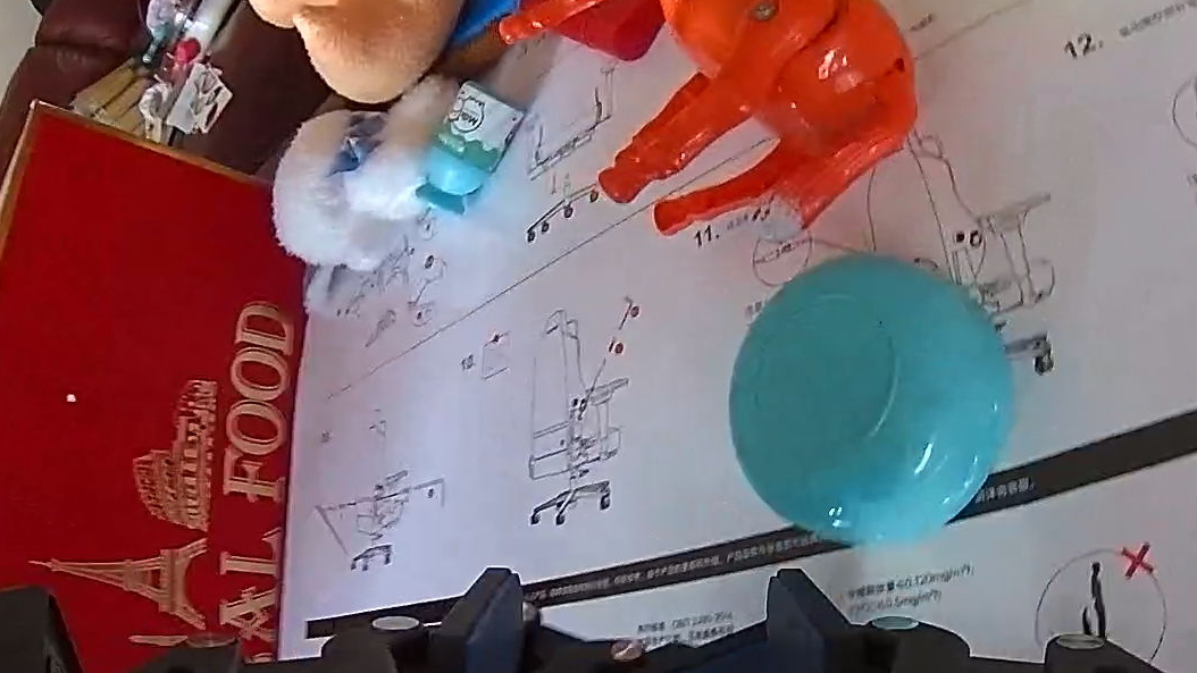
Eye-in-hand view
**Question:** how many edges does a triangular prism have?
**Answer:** A triangular prism has nine edges.

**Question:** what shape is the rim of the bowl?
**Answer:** The bowl's rim is round.

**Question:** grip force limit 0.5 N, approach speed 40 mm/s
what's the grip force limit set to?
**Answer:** The grip force limit is 0.5 N.

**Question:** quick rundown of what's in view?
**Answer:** A printed assembly sheet with line drawings covers the work surface, with a shiny orange-red plastic figure, some fluffy items and a round bowl on it. A red box with gold lettering is on the left, and dark gripper parts show along the bottom edge.

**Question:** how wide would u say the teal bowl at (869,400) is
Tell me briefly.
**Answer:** 6.7 centimetres

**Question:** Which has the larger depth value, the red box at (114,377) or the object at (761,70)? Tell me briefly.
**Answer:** the red box

